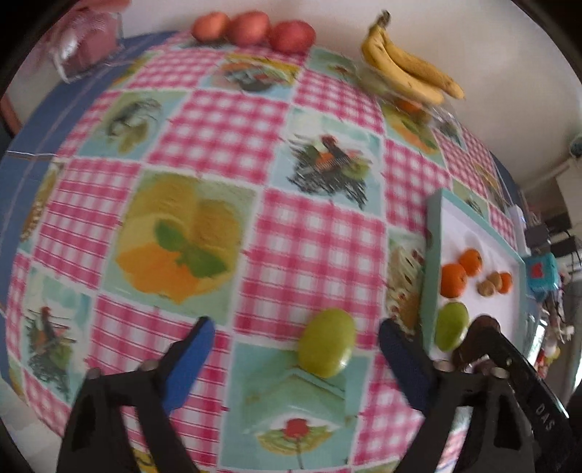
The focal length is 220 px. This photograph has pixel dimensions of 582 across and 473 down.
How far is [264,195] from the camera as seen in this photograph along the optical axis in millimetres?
189

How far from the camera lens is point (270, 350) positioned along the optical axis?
159 mm

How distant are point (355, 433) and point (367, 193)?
0.240m

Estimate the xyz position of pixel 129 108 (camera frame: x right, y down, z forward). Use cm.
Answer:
(-20.7, -18.4, 17.4)

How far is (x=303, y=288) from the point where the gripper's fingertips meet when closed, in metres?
0.049

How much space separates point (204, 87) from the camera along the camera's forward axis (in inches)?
7.99

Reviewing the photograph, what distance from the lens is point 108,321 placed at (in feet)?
0.423

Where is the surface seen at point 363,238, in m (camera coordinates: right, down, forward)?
(0.065, -0.016, 0.204)

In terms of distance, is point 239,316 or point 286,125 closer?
point 239,316

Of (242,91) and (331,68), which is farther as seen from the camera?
(331,68)

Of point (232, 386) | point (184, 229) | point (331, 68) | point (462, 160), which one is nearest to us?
point (232, 386)

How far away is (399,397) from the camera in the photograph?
0.173 meters

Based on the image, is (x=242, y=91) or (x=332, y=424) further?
(x=242, y=91)

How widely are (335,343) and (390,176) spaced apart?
0.652 feet

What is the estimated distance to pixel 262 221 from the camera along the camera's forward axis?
18.3 centimetres

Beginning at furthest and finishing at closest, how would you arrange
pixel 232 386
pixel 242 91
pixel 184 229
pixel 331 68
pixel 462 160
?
pixel 462 160 → pixel 331 68 → pixel 242 91 → pixel 184 229 → pixel 232 386

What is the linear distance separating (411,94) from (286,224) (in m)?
0.292

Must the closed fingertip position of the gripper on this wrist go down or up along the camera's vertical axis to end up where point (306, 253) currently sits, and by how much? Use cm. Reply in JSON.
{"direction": "up", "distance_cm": 3.7}

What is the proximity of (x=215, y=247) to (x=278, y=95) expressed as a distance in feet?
0.670

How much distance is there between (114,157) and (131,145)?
2.3 centimetres

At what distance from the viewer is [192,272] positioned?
0.521ft

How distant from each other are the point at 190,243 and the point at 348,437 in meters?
0.220

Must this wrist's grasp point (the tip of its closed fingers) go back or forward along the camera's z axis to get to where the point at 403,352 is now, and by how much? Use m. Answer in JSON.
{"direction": "back", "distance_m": 0.056}

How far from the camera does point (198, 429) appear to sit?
0.406ft

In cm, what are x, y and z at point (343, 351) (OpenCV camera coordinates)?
(3.3, 6.5, 14.0)

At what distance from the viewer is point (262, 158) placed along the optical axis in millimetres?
198

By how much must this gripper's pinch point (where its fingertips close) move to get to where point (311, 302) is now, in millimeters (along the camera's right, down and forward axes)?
(14, 3, 46)
